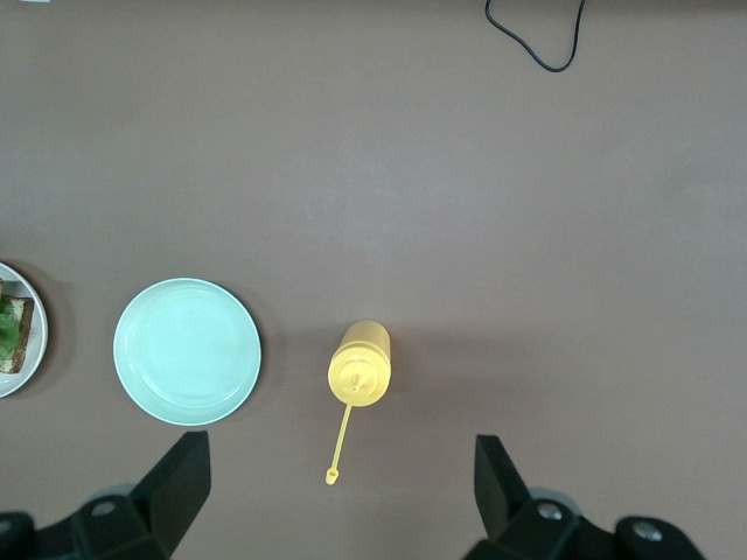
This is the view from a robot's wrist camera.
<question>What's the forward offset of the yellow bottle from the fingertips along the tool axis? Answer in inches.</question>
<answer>10.8 inches.</answer>
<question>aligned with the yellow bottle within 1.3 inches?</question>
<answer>No.</answer>
